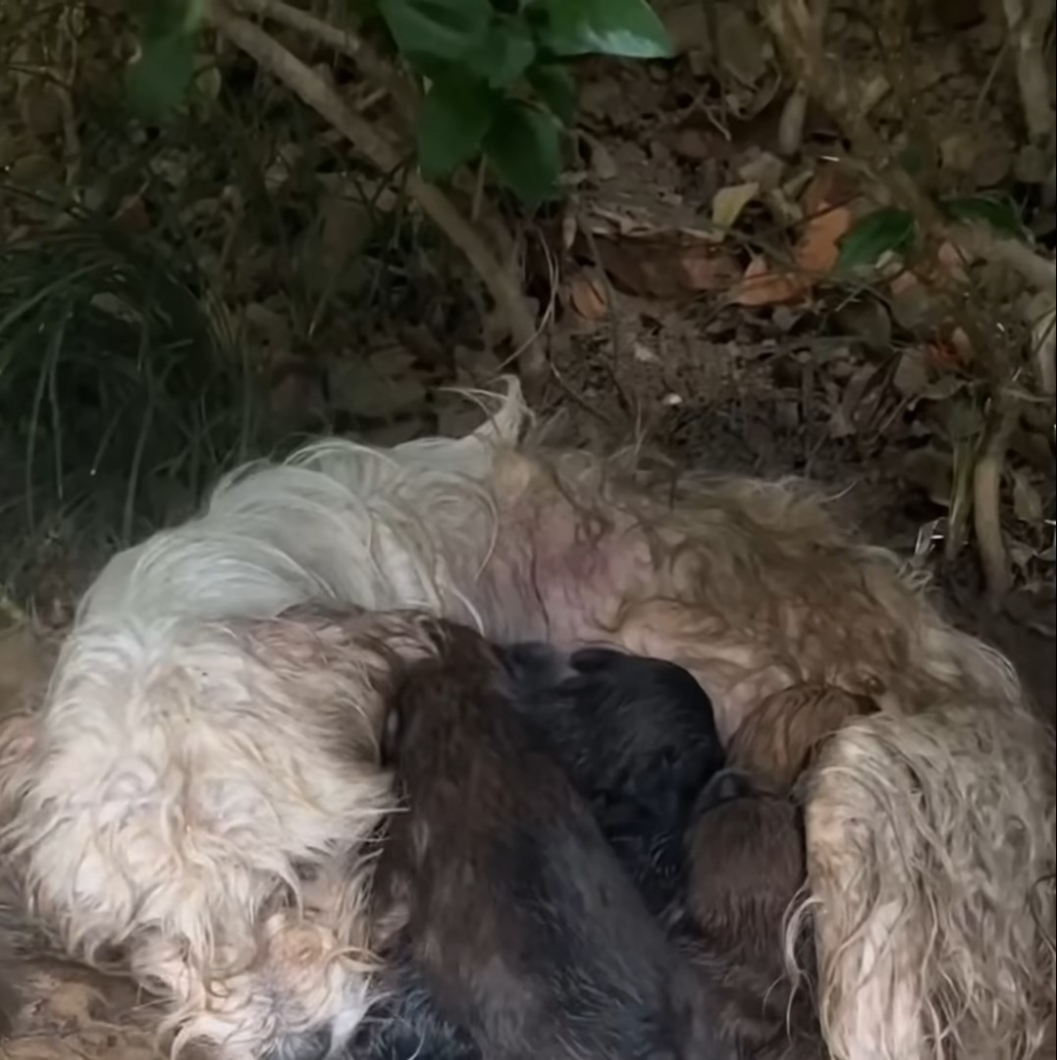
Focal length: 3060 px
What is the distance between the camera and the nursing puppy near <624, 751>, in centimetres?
140.5cm
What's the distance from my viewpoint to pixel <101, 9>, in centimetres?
139.5cm
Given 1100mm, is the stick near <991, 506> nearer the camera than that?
no
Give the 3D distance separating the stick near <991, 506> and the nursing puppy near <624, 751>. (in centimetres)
33.0cm
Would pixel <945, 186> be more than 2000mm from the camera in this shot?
no
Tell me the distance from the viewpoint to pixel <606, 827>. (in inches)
54.8in
